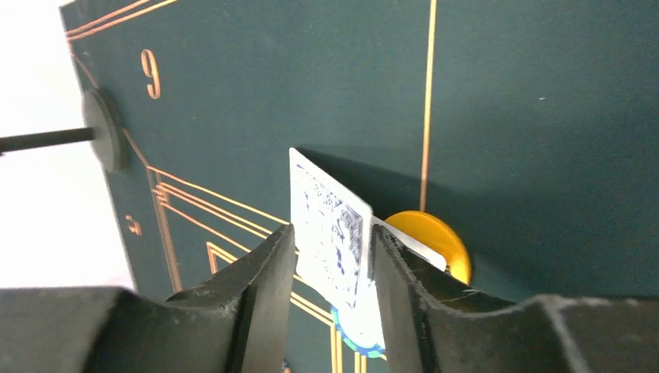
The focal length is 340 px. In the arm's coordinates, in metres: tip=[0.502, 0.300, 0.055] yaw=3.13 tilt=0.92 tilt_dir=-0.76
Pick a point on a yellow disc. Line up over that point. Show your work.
Yellow disc: at (417, 223)
Spot straight below the gripper: (353, 241)
Error right in the image ≈ 0.025 m
Error up in the image ≈ 0.011 m
Image right, in the arm's axes = (cos(yaw), sin(yaw)) = (cos(3.13), sin(3.13)) = (-1.000, 0.012)
Image up, in the arm's axes = (-sin(yaw), cos(yaw)) = (-0.012, -1.000)
Move = error right × image right + error up × image up = 0.025 × (-1.000, 0.012) + 0.011 × (-0.012, -1.000) = (-0.025, -0.011) m
Target = tip + move = (0.502, 0.300) + (-0.025, -0.011) = (0.477, 0.289) m
Length of the move = √((-0.025)² + (-0.011)²) = 0.027 m
Lined up before moving (within 0.02 m)? 0.027 ≥ 0.02, so no
